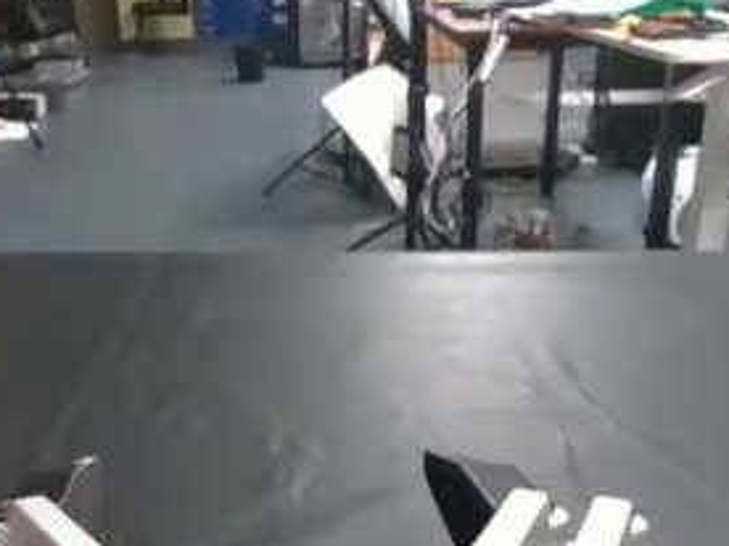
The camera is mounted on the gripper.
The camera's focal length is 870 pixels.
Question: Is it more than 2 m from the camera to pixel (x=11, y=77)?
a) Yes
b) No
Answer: a

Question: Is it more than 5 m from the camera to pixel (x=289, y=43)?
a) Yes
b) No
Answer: a

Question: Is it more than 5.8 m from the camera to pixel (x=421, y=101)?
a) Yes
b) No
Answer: b

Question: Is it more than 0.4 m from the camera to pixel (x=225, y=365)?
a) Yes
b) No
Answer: a

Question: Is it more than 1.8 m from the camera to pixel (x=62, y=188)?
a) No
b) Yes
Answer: b

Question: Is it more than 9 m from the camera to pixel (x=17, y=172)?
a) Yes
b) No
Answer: b

